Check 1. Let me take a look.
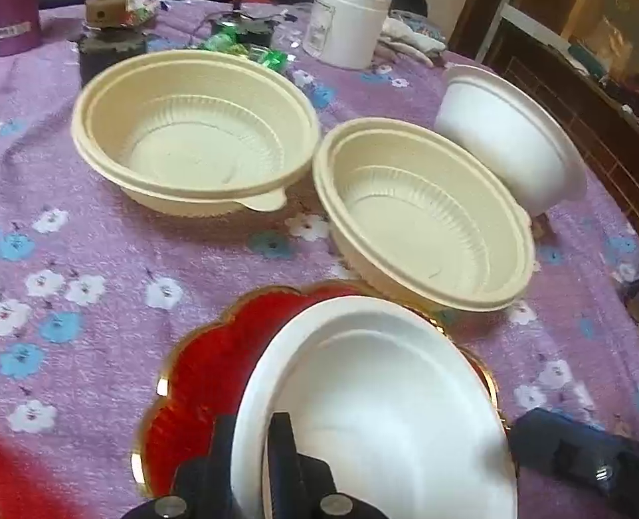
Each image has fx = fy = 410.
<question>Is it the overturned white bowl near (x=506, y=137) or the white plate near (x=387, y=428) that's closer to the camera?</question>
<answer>the white plate</answer>
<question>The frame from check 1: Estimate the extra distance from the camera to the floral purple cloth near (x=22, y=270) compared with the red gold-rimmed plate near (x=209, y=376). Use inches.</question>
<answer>1.1 in</answer>
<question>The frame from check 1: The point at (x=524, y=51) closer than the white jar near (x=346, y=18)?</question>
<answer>no</answer>
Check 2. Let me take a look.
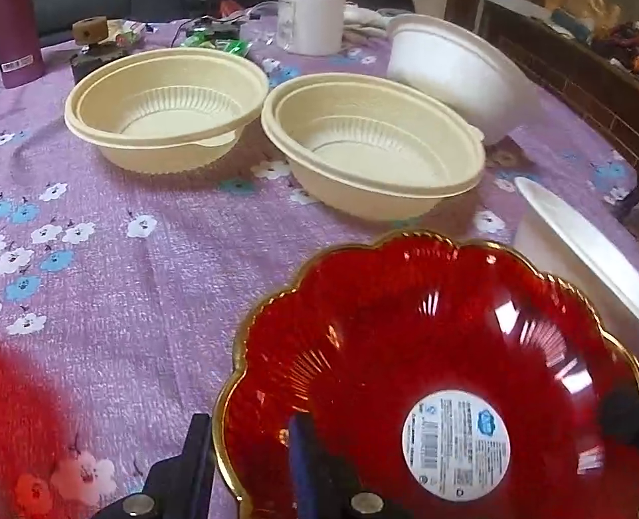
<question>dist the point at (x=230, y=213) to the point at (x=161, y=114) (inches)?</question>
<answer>5.6 in</answer>
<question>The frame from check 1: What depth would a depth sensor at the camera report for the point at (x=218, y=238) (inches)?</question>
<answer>8.9 in</answer>
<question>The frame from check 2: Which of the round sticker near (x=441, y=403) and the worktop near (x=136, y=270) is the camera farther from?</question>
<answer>the worktop</answer>
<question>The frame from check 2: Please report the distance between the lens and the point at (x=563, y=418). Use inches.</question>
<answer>5.4 in</answer>
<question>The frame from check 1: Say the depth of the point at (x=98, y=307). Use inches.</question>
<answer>6.9 in</answer>
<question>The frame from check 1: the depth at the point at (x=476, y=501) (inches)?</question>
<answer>5.5 in</answer>
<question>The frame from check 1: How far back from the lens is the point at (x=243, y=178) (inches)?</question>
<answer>10.3 in</answer>
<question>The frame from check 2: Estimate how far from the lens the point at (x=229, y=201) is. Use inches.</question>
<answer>9.9 in</answer>
